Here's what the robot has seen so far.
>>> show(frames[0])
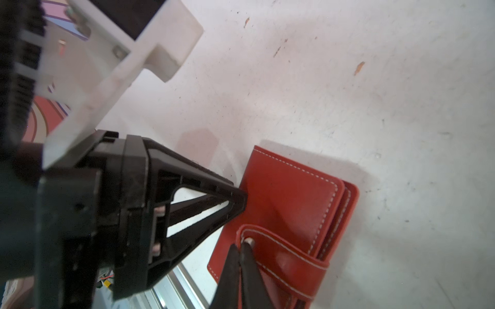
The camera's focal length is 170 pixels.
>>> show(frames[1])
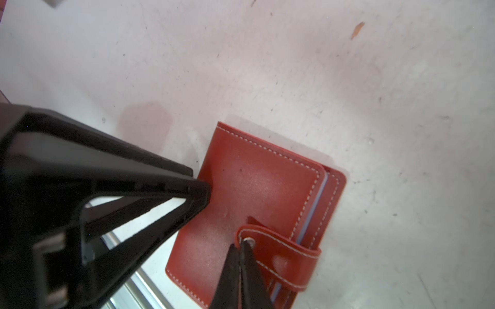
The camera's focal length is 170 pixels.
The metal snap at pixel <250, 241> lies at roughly 96 millimeters from the camera.
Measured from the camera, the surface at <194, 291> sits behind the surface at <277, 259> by 23 millimeters.
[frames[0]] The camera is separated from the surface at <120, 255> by 77 millimeters.
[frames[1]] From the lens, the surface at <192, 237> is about 115 millimeters away.
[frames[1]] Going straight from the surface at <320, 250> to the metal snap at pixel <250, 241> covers 37 millimeters.
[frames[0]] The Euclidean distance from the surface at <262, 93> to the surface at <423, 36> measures 105 millimeters.
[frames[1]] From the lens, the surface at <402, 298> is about 86 millimeters away.
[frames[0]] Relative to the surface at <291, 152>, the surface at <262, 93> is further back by 22 millimeters.
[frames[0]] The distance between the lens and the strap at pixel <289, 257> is 92 millimeters.
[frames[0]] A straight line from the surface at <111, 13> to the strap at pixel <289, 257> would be 133 millimeters long.
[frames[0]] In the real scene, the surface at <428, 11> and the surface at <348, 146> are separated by 88 millimeters, point to point.
